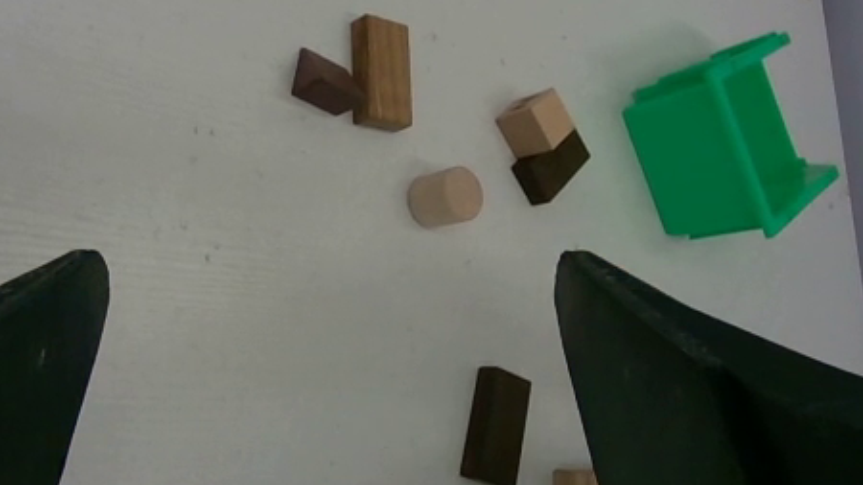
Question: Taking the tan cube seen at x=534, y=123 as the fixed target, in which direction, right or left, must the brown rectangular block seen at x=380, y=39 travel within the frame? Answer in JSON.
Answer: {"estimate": "right"}

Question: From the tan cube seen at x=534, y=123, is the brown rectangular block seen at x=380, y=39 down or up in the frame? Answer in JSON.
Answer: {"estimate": "up"}

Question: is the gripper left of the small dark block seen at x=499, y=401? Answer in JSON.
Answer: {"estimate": true}

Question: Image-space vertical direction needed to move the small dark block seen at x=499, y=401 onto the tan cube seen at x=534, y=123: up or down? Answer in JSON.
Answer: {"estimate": "up"}

